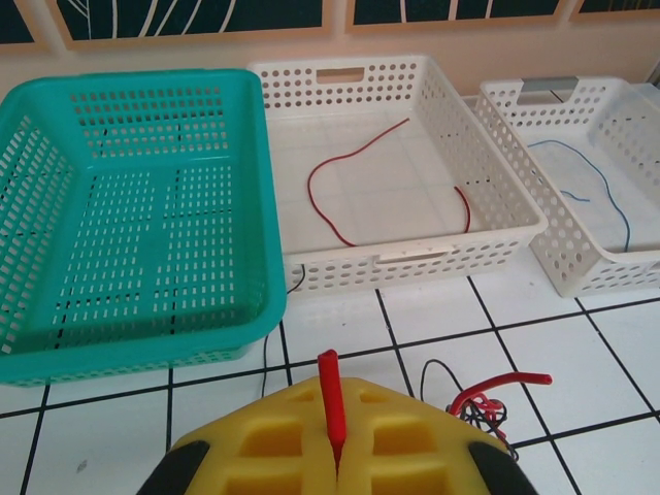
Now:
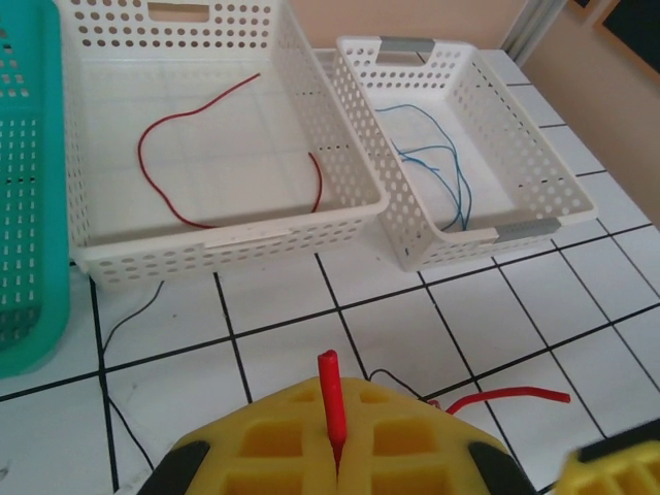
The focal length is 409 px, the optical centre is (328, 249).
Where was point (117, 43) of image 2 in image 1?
[289, 104]
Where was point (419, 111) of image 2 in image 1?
[561, 147]
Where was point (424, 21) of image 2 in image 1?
[560, 63]
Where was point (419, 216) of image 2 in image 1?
[579, 238]
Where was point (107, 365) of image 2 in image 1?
[291, 361]
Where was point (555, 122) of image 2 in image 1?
out of view
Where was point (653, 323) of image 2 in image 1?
out of view
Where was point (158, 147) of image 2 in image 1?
[323, 184]
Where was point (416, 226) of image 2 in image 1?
[575, 249]
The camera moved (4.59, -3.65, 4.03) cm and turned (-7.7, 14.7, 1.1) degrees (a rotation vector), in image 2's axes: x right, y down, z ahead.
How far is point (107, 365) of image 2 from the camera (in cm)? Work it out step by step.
Same point in image 1: (291, 361)
Lens distortion: small
Without the rotation = (291, 361) rotated by (7.7, -14.7, -1.1) degrees = (184, 310)
Parallax in x = 184 − 107 = 77 px
Pixels from centre = 184 − 328 = -144 px
Depth = (focal length × move right − pixels from centre × move ahead) / parallax = (409 × 4.59 − (-144) × 4.03) / 77 = (1877.31 − (-580.32)) / 77 = 2457.63 / 77 = 31.9 cm
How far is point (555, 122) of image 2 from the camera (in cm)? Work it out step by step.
Same point in image 1: out of view, so can't triangulate
Estimated depth ≈ 64.9 cm
